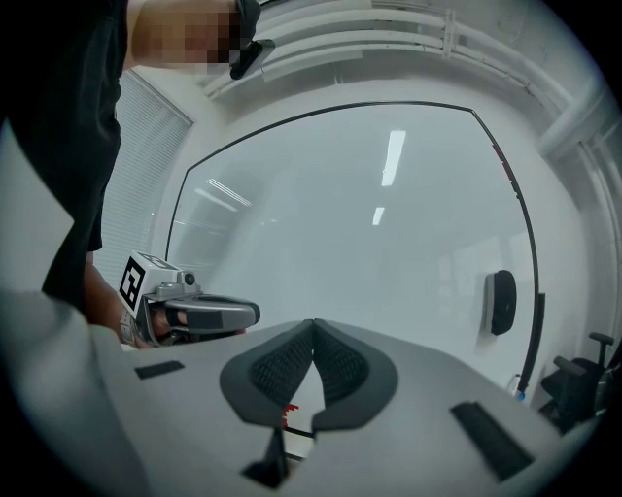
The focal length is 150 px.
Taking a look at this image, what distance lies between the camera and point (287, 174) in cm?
35.1

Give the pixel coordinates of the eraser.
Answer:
(500, 303)

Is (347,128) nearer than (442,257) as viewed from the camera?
No

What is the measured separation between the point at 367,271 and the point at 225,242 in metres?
0.37

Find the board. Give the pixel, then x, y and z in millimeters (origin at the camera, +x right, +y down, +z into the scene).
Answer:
(369, 243), at (107, -10, 264)

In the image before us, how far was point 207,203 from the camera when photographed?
44.2cm

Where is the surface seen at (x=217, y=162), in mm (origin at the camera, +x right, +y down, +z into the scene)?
(-380, -344, 477)

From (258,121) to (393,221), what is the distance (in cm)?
136.6

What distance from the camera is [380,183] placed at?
10.88 inches

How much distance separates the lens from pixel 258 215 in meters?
0.35

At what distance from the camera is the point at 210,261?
1.268ft

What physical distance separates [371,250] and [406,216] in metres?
0.10

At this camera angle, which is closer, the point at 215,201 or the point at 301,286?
the point at 301,286

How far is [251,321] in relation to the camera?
0.14 meters

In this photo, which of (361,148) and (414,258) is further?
(361,148)

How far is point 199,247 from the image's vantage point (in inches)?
16.37

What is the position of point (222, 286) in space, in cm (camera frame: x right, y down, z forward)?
(-24.6, 10.4, 35.6)

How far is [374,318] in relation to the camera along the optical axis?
23.6 cm

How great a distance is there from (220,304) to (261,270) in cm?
18.8
